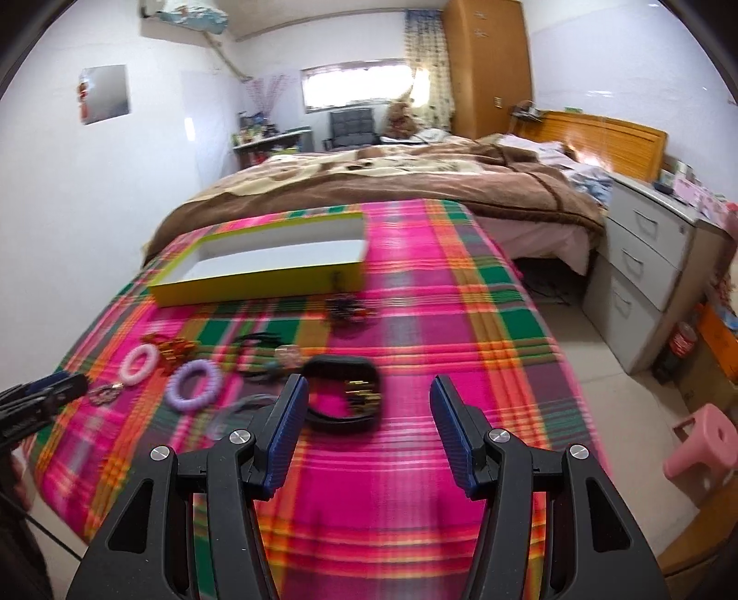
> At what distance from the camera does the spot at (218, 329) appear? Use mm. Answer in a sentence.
The spot at (218, 329) is at a depth of 251 mm.
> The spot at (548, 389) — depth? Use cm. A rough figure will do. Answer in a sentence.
The estimated depth of the spot at (548, 389) from the camera is 16 cm.
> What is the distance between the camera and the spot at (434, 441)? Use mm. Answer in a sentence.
Looking through the camera, the spot at (434, 441) is about 148 mm away.
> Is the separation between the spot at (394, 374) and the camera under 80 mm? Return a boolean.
false
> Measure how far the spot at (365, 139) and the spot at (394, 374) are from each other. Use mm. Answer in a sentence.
The straight-line distance between the spot at (365, 139) and the spot at (394, 374) is 2816 mm.
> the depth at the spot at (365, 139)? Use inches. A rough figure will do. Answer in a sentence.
The spot at (365, 139) lies at roughly 95 in from the camera.
